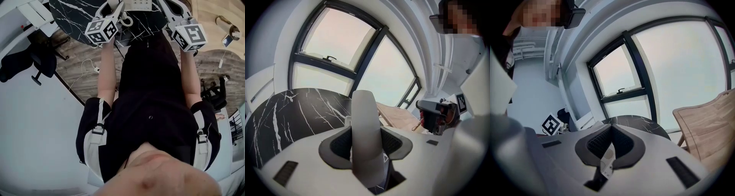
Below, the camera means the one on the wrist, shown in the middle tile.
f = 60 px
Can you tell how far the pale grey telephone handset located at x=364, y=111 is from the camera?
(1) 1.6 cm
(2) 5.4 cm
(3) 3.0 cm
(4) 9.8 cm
(4) 9.8 cm
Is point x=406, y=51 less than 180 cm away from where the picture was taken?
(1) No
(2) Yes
(2) Yes
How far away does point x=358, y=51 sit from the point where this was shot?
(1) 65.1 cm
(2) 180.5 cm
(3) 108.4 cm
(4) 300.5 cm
(1) 65.1 cm
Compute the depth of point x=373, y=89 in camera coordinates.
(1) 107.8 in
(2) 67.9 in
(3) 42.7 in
(3) 42.7 in
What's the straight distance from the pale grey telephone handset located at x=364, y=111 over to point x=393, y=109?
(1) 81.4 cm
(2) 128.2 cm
(1) 81.4 cm
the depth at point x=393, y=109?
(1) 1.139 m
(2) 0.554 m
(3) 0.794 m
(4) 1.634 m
(3) 0.794 m
